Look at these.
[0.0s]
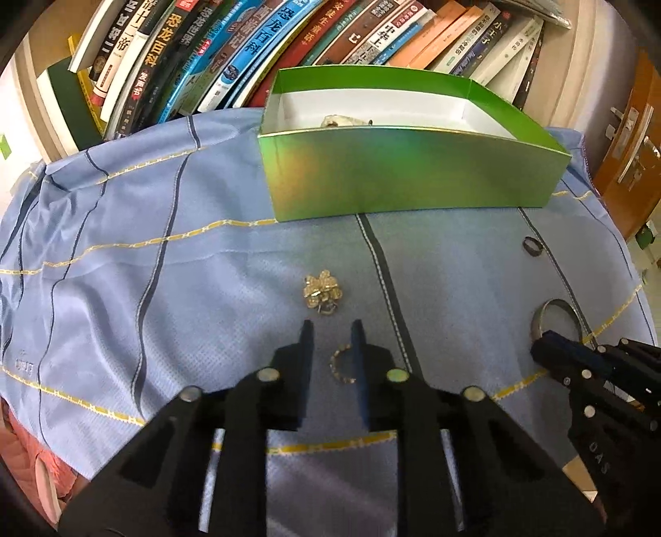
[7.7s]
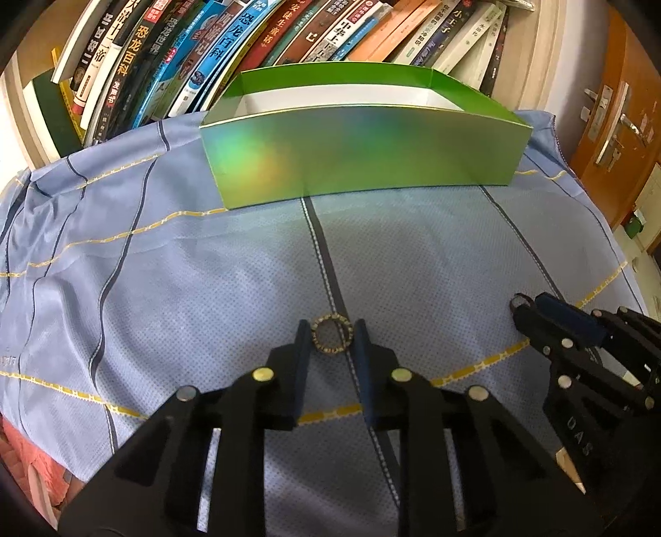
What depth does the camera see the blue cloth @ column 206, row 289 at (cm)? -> 14.3
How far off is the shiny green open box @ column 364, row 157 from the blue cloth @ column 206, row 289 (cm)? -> 13.8
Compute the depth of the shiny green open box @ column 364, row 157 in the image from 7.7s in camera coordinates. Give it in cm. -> 16.8
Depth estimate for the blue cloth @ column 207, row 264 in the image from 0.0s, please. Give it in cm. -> 16.6
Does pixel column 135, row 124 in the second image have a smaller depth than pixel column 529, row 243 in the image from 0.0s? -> No.
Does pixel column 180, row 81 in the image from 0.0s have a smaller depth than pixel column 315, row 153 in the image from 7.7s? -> No.
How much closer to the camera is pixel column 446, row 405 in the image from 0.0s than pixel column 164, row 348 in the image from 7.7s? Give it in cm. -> 5.3
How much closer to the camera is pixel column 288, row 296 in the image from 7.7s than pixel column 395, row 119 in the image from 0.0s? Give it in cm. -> 15.1
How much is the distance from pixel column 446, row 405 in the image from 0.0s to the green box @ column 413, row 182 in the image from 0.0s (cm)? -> 14.4
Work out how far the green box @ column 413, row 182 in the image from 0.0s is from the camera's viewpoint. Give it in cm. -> 16.5
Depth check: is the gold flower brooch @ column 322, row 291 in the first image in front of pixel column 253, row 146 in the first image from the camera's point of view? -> Yes.
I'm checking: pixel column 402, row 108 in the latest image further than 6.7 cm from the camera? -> Yes.
